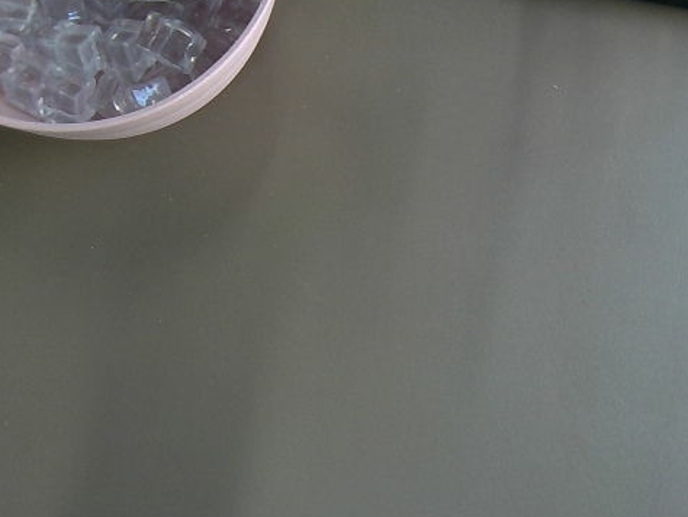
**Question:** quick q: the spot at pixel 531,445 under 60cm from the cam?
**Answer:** Yep.

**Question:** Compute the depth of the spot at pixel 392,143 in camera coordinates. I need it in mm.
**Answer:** It's 392mm away.

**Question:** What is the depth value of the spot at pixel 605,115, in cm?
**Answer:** Approximately 39.5cm.

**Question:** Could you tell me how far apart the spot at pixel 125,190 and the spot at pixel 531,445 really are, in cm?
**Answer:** Looks like 27.1cm.

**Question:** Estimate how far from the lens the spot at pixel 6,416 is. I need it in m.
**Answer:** It's roughly 0.371m from the lens.

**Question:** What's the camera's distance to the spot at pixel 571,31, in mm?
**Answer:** Close to 401mm.

